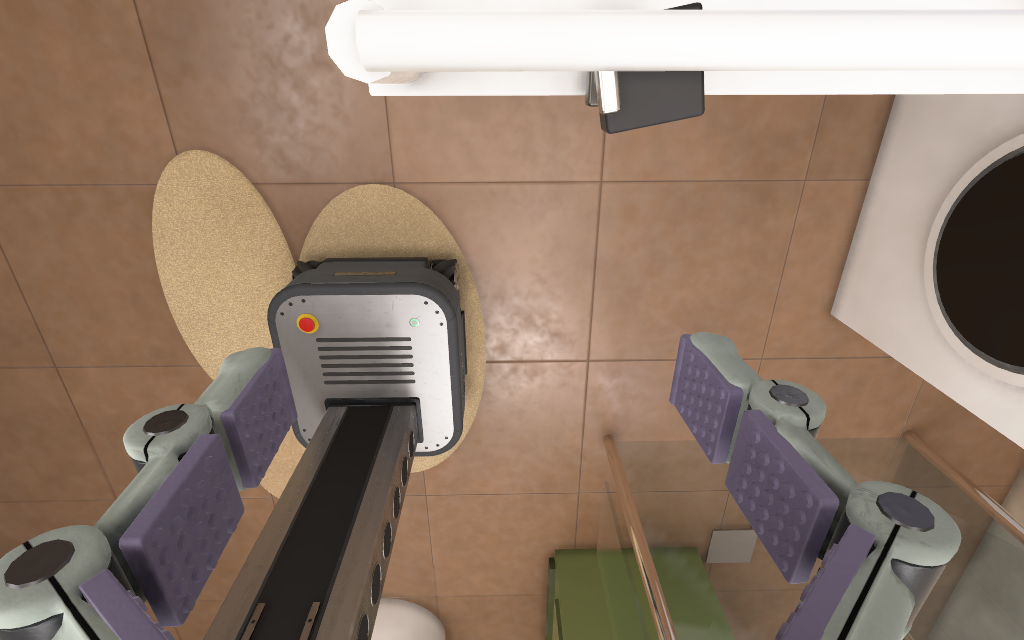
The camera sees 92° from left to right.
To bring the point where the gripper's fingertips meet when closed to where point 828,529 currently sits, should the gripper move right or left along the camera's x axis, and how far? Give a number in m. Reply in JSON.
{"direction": "right", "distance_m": 0.063}

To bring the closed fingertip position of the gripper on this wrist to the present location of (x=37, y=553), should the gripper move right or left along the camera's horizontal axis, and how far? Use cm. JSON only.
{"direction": "left", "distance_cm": 6.3}

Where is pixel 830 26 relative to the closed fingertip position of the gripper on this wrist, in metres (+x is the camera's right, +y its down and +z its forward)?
(0.121, -0.120, 0.039)

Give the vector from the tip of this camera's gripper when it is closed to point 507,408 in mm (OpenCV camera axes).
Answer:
(-6, 250, 1349)

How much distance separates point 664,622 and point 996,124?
112.6cm

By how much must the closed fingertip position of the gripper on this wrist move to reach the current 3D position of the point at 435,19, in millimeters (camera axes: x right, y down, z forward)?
(-20, -121, 36)

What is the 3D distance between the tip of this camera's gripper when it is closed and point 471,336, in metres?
1.243

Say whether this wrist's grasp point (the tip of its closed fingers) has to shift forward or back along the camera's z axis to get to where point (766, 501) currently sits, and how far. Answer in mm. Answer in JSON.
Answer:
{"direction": "back", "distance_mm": 40}

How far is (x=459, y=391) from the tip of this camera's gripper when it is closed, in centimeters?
104.9

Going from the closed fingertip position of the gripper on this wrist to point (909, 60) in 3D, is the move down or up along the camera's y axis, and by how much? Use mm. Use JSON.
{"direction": "up", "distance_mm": 111}

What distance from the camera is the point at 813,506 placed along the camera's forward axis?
0.282ft

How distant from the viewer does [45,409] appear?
145.9 centimetres

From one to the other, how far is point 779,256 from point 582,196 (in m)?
0.548

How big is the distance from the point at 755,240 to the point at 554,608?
1.304 m

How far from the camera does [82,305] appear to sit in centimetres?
132.1

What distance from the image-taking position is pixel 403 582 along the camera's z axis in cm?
180.6

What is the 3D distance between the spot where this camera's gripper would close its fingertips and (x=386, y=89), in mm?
196

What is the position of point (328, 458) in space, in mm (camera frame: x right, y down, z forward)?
(-366, 276, 993)

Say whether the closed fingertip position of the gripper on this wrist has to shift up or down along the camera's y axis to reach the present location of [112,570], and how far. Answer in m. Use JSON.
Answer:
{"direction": "down", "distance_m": 0.024}

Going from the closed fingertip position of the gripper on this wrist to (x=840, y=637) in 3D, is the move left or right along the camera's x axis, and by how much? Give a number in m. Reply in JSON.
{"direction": "right", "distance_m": 0.049}
